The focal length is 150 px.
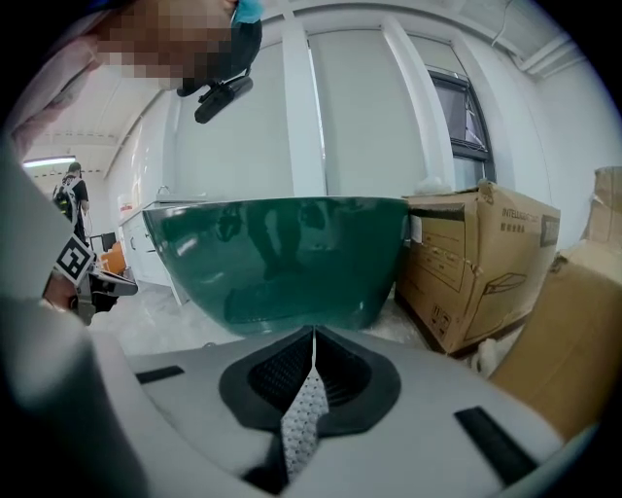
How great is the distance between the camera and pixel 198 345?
511 millimetres

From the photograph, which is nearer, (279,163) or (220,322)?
(220,322)

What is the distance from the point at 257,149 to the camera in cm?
106.0

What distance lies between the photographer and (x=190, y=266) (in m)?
0.422

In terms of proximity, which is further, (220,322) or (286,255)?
(220,322)

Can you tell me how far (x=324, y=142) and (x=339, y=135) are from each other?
132mm

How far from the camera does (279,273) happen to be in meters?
0.424

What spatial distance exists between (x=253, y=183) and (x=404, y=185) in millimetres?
1229

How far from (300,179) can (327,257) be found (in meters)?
0.759

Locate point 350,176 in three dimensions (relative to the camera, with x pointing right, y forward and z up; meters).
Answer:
(0.275, 1.014, 0.578)

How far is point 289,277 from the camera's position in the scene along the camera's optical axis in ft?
1.409

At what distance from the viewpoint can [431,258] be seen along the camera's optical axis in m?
0.419

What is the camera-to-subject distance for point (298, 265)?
1.364 ft

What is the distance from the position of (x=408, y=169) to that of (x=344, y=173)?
1.649ft

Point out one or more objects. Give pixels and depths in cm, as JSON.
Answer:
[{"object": "dark green tub", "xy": [282, 258], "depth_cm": 40.7}]

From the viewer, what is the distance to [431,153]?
78.8 centimetres

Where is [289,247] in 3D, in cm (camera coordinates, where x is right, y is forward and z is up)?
(-6.6, 39.7, 1.7)

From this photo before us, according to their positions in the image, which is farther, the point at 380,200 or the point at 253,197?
the point at 253,197
